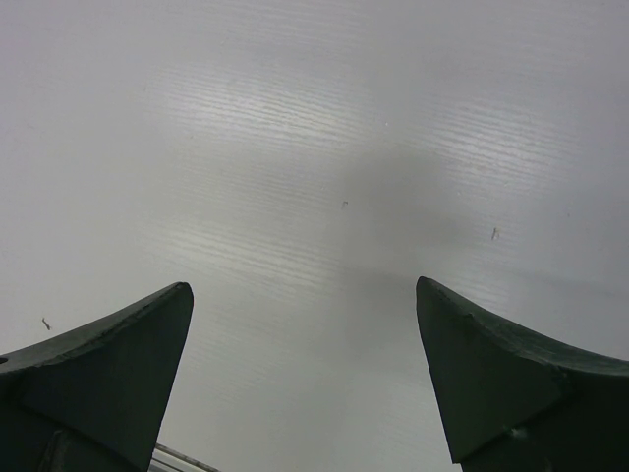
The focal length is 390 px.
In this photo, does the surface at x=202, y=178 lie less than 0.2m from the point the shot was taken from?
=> no
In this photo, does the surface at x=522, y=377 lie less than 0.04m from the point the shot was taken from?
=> no
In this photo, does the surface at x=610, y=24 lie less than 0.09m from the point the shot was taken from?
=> no
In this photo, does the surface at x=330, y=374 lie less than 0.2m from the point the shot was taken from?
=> no
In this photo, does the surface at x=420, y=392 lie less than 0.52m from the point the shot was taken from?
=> yes
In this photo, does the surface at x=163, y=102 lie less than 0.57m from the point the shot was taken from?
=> yes
